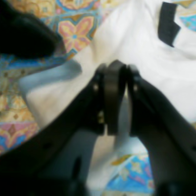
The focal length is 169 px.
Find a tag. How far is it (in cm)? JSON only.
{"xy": [167, 23], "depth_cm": 23.8}
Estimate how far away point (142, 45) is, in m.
0.234
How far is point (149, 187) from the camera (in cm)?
20.7
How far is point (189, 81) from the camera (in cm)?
21.9
